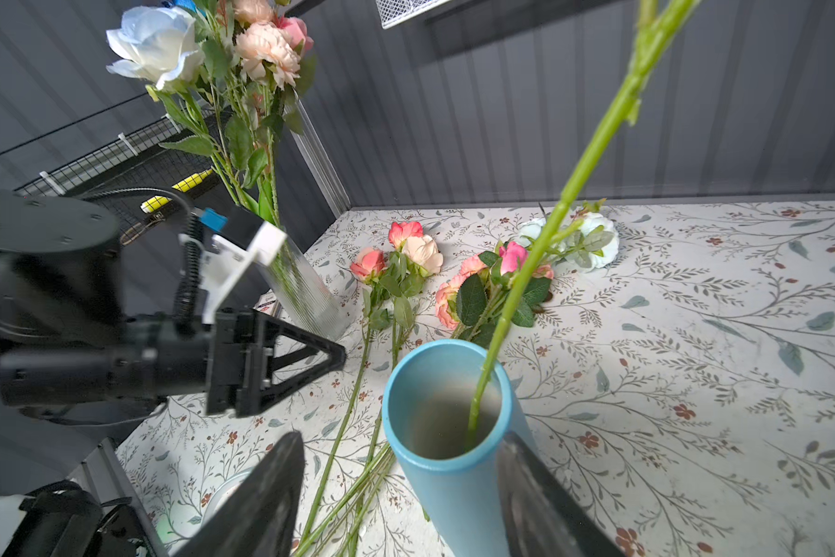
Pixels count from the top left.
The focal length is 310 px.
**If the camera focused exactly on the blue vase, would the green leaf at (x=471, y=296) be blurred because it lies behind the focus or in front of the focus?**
behind the focus

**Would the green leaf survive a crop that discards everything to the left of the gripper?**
yes

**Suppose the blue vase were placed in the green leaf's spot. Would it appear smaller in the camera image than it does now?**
yes

